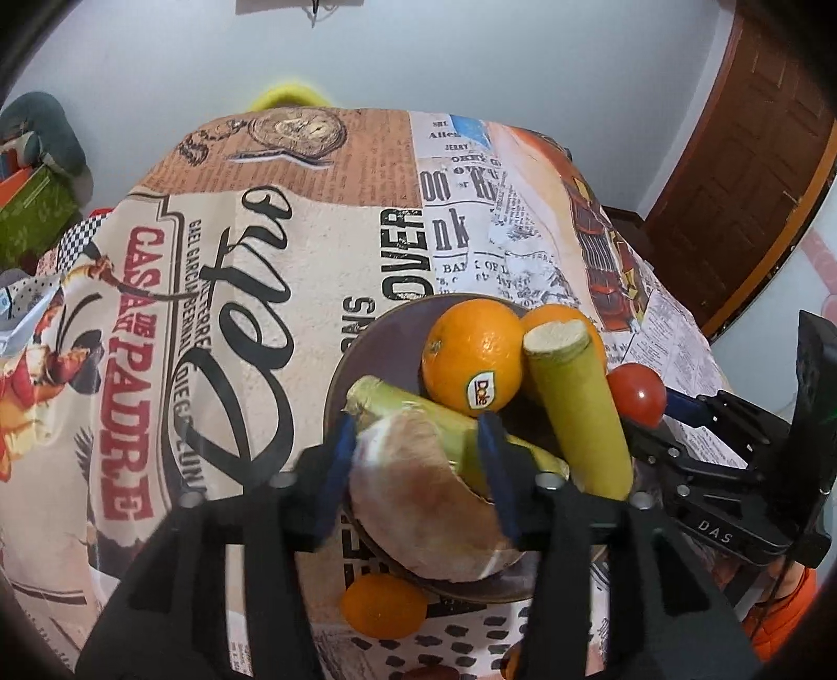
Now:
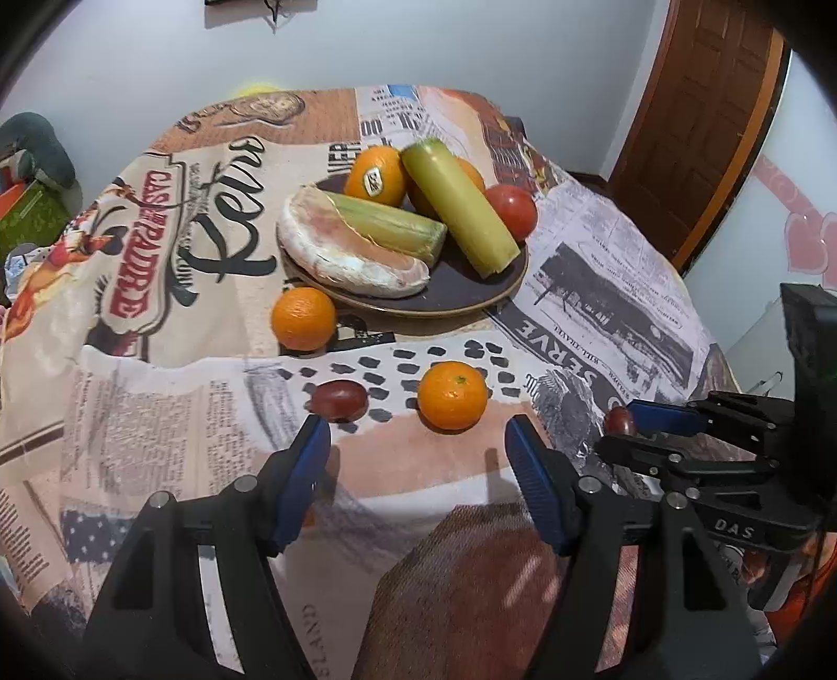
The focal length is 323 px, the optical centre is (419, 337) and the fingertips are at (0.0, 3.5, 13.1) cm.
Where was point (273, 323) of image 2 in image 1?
[347, 614]
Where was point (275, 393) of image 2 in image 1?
[354, 663]
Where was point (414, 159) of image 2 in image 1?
[552, 375]
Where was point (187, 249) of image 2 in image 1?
[187, 423]
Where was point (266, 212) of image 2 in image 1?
[297, 355]
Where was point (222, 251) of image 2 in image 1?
[241, 439]
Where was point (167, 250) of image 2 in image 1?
[160, 401]
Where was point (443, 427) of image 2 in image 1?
out of view
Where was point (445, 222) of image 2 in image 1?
[568, 459]
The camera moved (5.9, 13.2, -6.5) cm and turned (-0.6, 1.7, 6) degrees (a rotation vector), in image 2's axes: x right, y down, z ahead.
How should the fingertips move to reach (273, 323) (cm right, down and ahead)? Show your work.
Match in image 1: (347, 614)
Lens distortion: too large to triangulate
Estimated depth ≈ 15.9 cm
Right of the camera ≈ -7.8 cm
Down from the camera ≈ -0.8 cm
From the fingertips = (right, down, depth) − fingertips = (-7.8, -0.8, 15.9) − (0.0, 3.5, 13.1) = (-7.8, -4.3, 2.8) cm
Between the fingers? no
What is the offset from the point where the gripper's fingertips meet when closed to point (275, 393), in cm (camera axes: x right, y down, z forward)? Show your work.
Match in image 1: (354, 663)
Lens distortion: too large to triangulate
Estimated depth ≈ 15.8 cm
Right of the camera ≈ -7.7 cm
Down from the camera ≈ 3.0 cm
From the fingertips = (right, down, depth) − fingertips = (-7.7, 3.0, 15.8) − (0.0, 3.5, 13.1) = (-7.7, -0.5, 2.7) cm
Between the fingers? no
